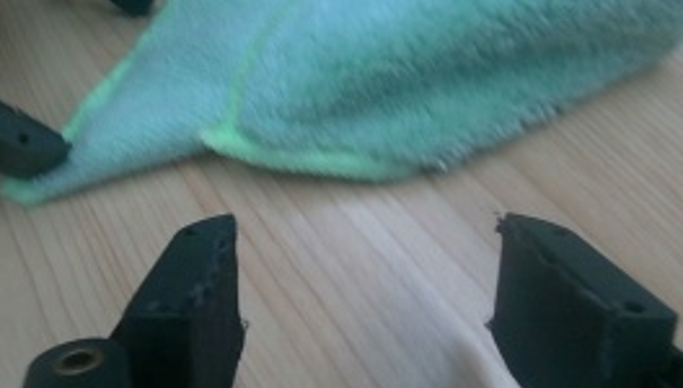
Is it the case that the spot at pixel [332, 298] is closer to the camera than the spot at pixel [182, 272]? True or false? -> False.
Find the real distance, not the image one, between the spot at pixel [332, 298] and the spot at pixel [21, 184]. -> 96 millimetres.
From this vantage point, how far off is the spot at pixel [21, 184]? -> 158 millimetres.
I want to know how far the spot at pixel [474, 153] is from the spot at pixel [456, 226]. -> 23 millimetres.
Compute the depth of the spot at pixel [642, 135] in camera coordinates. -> 156 millimetres.
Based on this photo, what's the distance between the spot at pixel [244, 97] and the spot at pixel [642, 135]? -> 109 millimetres.
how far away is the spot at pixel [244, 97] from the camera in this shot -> 152 millimetres.
